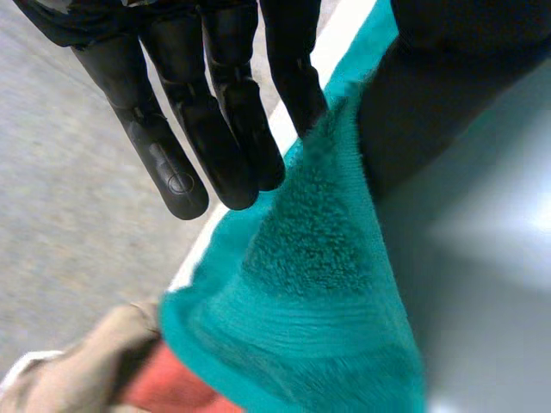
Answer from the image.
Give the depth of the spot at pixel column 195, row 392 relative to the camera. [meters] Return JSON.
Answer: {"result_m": 0.259}
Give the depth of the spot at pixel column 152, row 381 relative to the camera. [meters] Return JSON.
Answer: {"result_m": 0.260}
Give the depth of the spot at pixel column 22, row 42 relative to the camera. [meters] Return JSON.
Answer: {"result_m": 0.549}
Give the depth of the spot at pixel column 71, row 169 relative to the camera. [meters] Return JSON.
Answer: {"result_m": 0.579}
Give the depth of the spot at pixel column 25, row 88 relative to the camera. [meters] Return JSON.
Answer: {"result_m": 0.551}
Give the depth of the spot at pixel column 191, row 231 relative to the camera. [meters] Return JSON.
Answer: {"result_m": 0.666}
